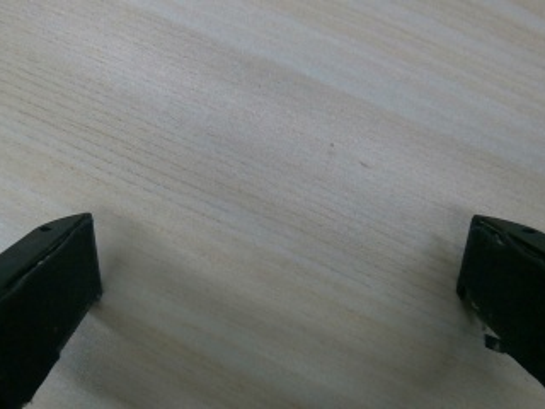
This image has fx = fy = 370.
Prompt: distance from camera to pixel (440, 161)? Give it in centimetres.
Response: 11.1cm, roughly.

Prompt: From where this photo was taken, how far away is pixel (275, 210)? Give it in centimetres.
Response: Estimated at 10.5cm.

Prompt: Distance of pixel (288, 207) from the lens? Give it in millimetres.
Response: Roughly 105mm from the viewpoint.

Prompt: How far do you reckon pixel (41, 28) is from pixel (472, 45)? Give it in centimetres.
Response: Around 13.5cm.

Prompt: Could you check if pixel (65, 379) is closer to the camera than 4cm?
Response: No

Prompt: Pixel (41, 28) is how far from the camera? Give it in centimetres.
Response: Around 11.0cm.

